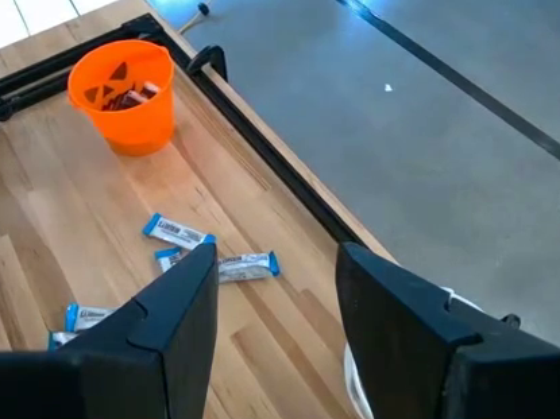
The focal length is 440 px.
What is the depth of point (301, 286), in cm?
54.9
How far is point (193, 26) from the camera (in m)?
2.238
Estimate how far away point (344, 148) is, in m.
1.755
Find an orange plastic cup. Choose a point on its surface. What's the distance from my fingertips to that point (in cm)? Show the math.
Where the fingertips would meet: at (284, 260), depth: about 10.9 cm
Orange plastic cup: at (130, 62), depth: about 67.2 cm
Forward = object depth - fingertip depth = 67.2 - 10.9 = 56.3 cm
Right of the fingertips: about -18.3 cm
Down from the fingertips: about -20.9 cm
Total distance = sqrt(forward^2 + right^2 + down^2) = sqrt(56.3^2 + (-18.3)^2 + (-20.9)^2) = 62.8 cm
